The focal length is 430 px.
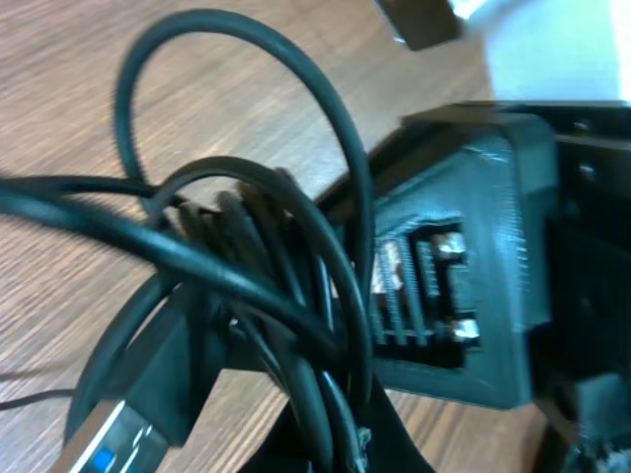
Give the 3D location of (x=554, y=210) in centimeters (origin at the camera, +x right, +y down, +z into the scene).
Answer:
(5.0, -0.5, 8.5)

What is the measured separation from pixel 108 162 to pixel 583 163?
25.4 centimetres

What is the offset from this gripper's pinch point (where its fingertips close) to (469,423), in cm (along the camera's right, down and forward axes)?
(11.5, 11.2, 22.8)

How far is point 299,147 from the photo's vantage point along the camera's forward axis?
31.5cm

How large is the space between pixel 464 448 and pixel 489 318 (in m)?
0.279

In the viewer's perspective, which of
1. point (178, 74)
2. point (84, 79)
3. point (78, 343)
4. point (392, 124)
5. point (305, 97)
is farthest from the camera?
point (392, 124)

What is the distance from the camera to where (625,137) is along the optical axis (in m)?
0.072

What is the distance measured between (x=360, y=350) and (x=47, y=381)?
21.4cm

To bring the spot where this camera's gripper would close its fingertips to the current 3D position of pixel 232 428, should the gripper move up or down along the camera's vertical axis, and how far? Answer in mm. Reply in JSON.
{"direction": "down", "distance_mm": 80}

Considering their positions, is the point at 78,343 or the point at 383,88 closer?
the point at 78,343

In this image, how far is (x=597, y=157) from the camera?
75mm

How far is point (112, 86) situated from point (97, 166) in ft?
0.179

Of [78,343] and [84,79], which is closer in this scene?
[78,343]

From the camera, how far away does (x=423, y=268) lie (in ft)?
0.296

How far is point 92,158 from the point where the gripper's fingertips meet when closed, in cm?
22.6

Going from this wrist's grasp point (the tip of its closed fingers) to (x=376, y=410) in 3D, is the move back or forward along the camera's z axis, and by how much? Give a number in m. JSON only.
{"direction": "back", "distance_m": 0.024}

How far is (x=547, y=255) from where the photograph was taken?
8.7 cm

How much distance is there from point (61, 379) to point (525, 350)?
0.752 feet

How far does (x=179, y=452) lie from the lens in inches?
9.47

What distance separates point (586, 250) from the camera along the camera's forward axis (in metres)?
0.079

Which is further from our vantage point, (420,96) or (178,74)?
(420,96)

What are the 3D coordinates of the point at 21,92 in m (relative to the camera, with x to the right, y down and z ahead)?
(-0.165, -0.081, 0.250)

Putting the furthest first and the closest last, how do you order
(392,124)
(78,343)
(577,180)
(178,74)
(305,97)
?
(392,124), (305,97), (178,74), (78,343), (577,180)

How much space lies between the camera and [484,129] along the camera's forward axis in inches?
3.24

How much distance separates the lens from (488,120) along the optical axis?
8.6 cm

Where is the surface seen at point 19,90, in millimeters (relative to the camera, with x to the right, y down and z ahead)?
(-167, -83, 250)

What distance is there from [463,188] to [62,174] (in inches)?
9.46
